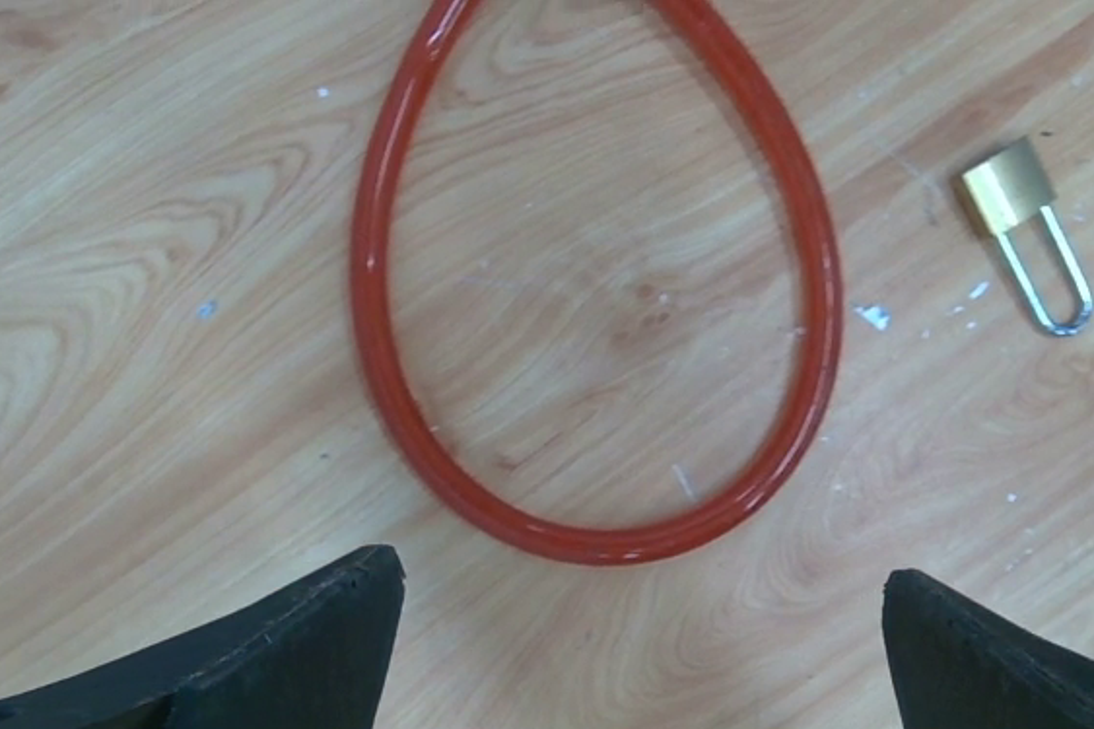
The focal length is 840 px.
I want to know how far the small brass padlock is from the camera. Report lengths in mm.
299

